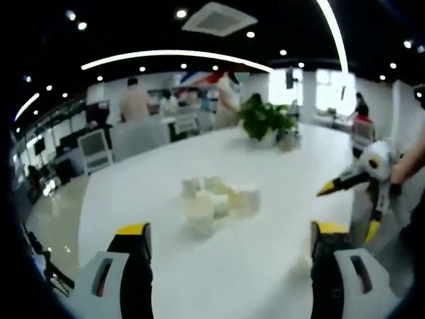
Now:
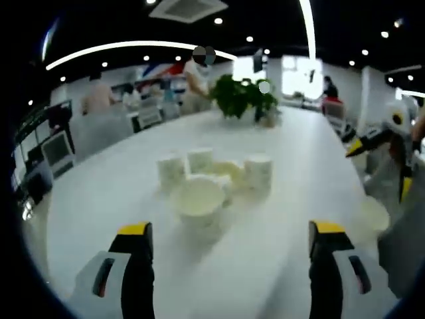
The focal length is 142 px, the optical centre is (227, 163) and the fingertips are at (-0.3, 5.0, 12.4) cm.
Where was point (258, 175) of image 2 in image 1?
[246, 200]
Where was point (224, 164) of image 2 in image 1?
[226, 187]
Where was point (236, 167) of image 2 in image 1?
[233, 191]
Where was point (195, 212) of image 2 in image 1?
[195, 216]
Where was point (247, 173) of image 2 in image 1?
[240, 197]
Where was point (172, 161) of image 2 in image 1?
[191, 179]
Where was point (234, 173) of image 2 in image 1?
[231, 195]
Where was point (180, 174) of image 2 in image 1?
[195, 189]
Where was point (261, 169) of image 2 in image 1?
[247, 197]
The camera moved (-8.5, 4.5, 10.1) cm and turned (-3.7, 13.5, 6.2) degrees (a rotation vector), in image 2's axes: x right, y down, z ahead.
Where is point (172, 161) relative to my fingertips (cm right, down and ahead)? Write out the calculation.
Match in image 1: (191, 179)
Lens distortion: too large to triangulate
Depth ≈ 27.3 cm
Right of the camera ≈ -11.3 cm
Down from the camera ≈ -0.5 cm
From the fingertips = (right, down, depth) - fingertips = (-11.3, -0.5, 27.3) - (-0.3, 5.0, 12.4) = (-11.0, -5.5, 14.9) cm
Would closing now pinch that exact spot? no
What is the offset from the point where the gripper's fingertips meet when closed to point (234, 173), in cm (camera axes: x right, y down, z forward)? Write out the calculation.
Match in image 1: (231, 195)
Lens distortion: small
Corrected for the turn = (231, 195) rotated by (3.7, -13.5, -6.2) degrees = (200, 187)
Disparity in x = 200 - 234 = -34 px
Pixels from centre = 200 - 227 = -27 px
Depth = (focal length × move right - pixels from centre × move ahead) / disparity = (142 × (-8.5) - (-27) × 10.1) / (-34) = (-1207 - (-272.7)) / (-34) = -934.3 / (-34) = 27.5 cm
Right of the camera = (x - centre x) × depth / focal length = (234 - 227) × 27.5 / 142 = 1.4 cm
Down from the camera = (y - centre y) × depth / focal length = (173 - 163) × 27.5 / 142 = 1.9 cm
From the fingertips = (right, down, depth) - fingertips = (1.4, 1.9, 27.5) - (-0.3, 5.0, 12.4) = (1.7, -3.1, 15.1) cm
Would closing now pinch that exact spot? no
